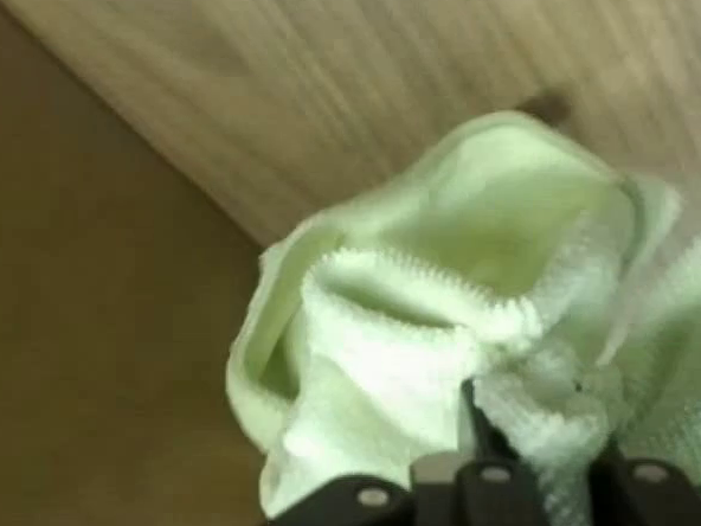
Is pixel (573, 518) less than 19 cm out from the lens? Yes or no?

yes

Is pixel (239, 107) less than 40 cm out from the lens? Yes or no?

yes

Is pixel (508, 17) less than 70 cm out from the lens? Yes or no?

yes

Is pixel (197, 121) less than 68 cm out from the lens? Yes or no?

yes

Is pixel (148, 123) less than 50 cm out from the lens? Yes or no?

yes

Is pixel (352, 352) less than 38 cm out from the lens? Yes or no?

yes

